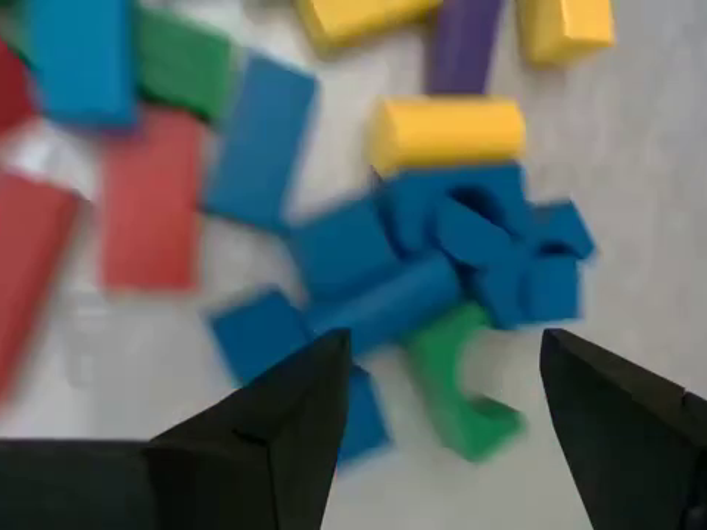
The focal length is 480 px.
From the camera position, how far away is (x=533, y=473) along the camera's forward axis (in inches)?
9.39

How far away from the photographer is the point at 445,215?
18.3 centimetres

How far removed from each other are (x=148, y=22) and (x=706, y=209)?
12.29 inches

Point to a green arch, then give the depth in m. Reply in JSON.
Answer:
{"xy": [439, 374], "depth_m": 0.186}

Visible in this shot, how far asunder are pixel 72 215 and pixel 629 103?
10.71 inches

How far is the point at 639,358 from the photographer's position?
262mm

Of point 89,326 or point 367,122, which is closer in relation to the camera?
point 89,326

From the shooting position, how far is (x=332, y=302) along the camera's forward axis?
0.572ft

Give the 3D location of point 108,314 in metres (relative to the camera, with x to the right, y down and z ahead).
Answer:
(-0.086, 0.018, 0.174)

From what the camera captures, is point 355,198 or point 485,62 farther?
point 485,62

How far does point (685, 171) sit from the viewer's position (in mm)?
271

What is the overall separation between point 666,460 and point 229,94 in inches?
6.55

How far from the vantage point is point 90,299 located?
0.17 meters

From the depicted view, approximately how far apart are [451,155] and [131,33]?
0.381ft

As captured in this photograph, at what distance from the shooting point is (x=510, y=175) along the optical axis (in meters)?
0.19

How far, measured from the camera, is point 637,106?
25.6 centimetres

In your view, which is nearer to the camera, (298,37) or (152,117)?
(152,117)

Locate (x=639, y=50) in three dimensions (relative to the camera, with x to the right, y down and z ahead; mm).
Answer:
(161, -121, 256)
